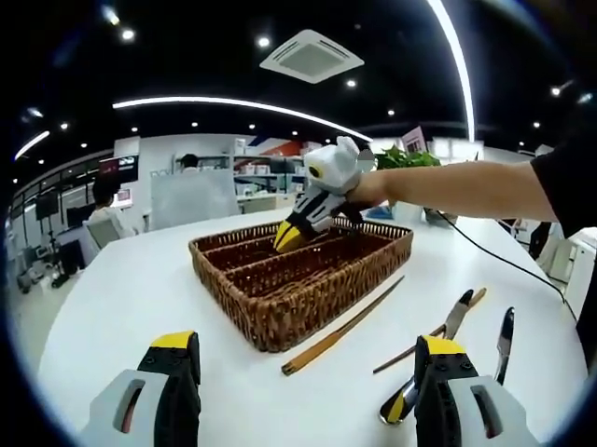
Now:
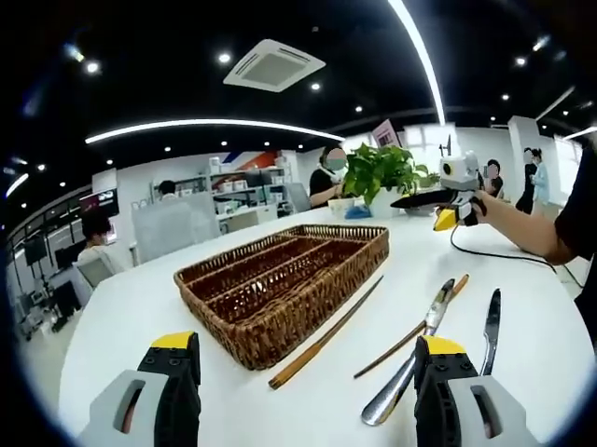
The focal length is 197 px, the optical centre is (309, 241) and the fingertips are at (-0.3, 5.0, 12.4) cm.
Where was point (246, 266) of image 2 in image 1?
[267, 245]
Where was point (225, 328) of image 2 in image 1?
[244, 301]
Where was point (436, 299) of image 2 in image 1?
[455, 306]
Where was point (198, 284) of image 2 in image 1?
[214, 254]
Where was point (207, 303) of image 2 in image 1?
[225, 273]
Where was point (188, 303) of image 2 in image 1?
[201, 272]
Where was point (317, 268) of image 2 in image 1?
[339, 258]
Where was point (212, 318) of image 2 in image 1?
[229, 289]
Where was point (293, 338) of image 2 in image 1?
[312, 323]
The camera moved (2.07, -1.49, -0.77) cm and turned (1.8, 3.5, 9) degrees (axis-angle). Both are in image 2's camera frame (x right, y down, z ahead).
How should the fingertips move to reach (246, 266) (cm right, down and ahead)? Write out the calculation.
Same point in image 1: (267, 245)
Lens distortion: too large to triangulate
Depth ≈ 32.2 cm
Right of the camera ≈ -10.6 cm
Down from the camera ≈ 4.3 cm
From the fingertips = (right, down, depth) - fingertips = (-10.6, 4.3, 32.2) - (-0.3, 5.0, 12.4) = (-10.3, -0.7, 19.8) cm
Between the fingers? no
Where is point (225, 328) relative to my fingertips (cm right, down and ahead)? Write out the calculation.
Same point in image 1: (244, 301)
Lens distortion: too large to triangulate
Depth ≈ 14.2 cm
Right of the camera ≈ -7.0 cm
Down from the camera ≈ 7.2 cm
From the fingertips = (right, down, depth) - fingertips = (-7.0, 7.2, 14.2) - (-0.3, 5.0, 12.4) = (-6.7, 2.2, 1.8) cm
Between the fingers? no
